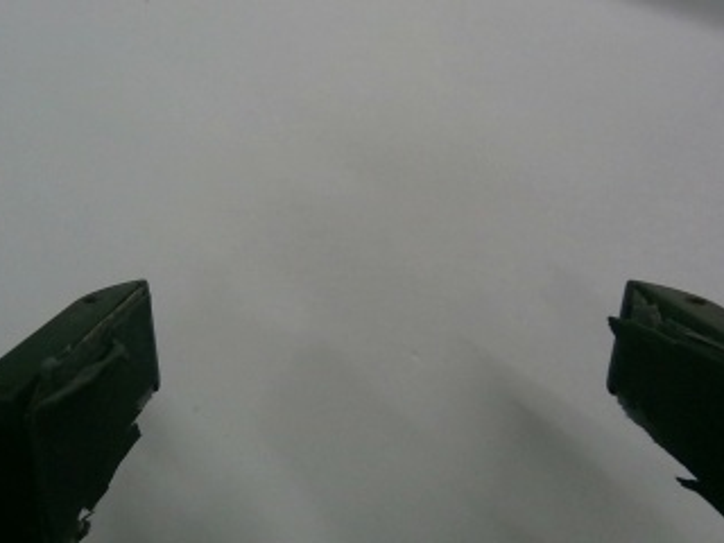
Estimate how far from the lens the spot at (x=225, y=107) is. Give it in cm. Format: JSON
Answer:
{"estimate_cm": 17.4}
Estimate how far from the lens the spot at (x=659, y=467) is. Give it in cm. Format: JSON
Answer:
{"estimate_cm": 11.6}
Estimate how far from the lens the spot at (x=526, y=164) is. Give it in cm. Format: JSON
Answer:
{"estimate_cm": 15.9}
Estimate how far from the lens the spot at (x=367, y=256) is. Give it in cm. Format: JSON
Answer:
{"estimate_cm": 14.4}
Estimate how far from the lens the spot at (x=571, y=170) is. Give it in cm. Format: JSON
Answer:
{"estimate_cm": 15.8}
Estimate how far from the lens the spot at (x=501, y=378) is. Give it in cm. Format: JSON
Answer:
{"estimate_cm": 12.6}
